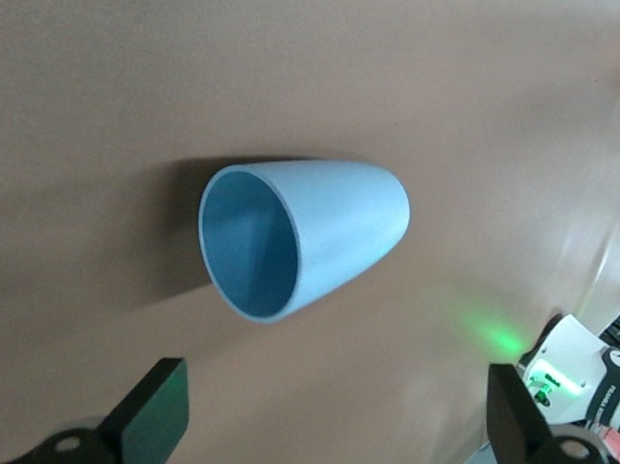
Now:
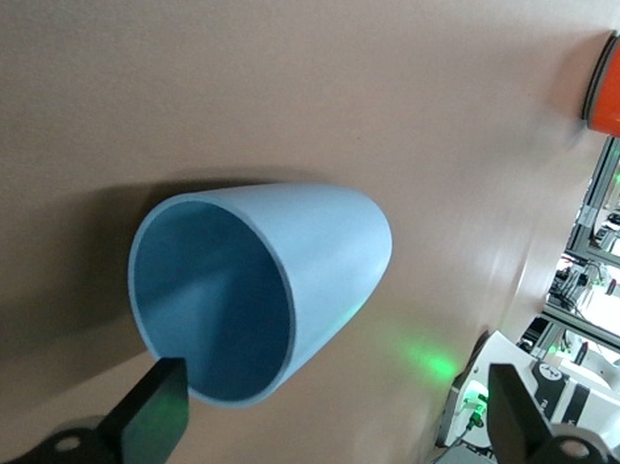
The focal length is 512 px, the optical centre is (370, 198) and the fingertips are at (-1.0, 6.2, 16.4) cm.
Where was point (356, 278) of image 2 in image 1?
[367, 239]
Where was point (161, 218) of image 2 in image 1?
[219, 182]
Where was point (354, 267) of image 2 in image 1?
[365, 231]
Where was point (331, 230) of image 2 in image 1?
[346, 199]
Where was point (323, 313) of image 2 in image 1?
[332, 265]
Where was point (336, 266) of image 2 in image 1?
[347, 227]
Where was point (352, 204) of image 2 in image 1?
[372, 179]
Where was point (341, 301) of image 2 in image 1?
[350, 257]
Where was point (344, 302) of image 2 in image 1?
[353, 258]
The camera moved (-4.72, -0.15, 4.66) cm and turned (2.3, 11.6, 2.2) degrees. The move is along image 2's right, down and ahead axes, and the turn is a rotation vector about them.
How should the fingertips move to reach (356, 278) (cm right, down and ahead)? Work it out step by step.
In image 1: (367, 239)
Lens distortion: small
Without the rotation = (367, 239) rotated by (-2.3, -11.6, -2.2) degrees = (264, 263)
Parallax in x = 264 - 356 = -92 px
Pixels from centre = 264 - 370 = -106 px
Depth = (focal length * move right - pixels from centre * move ahead) / parallax = (512 * (-4.72) - (-106) * 4.66) / (-92) = (-2416.64 - (-493.96)) / (-92) = -1922.68 / (-92) = 20.9 cm
Right of the camera = (x - centre x) * depth / focal length = (356 - 370) * 20.9 / 512 = -0.6 cm
Down from the camera = (y - centre y) * depth / focal length = (278 - 198) * 20.9 / 512 = 3.3 cm
Offset = (right, down, depth) - fingertips = (-0.6, 3.3, 20.9) - (-1.0, 6.2, 16.4) = (0.4, -2.9, 4.5) cm
Between the fingers? no
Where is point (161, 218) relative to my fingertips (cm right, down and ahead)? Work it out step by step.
In image 1: (219, 182)
Lens distortion: small
Without the rotation = (219, 182) rotated by (-2.3, -11.6, -2.2) degrees = (97, 211)
Parallax in x = 97 - 161 = -64 px
Pixels from centre = 97 - 370 = -273 px
Depth = (focal length * move right - pixels from centre * move ahead) / parallax = (512 * (-4.72) - (-273) * 4.66) / (-64) = (-2416.64 - (-1272.18)) / (-64) = -1144.46 / (-64) = 17.9 cm
Right of the camera = (x - centre x) * depth / focal length = (161 - 370) * 17.9 / 512 = -7.3 cm
Down from the camera = (y - centre y) * depth / focal length = (218 - 198) * 17.9 / 512 = 0.7 cm
Offset = (right, down, depth) - fingertips = (-7.3, 0.7, 17.9) - (-1.0, 6.2, 16.4) = (-6.3, -5.5, 1.5) cm
Between the fingers? no
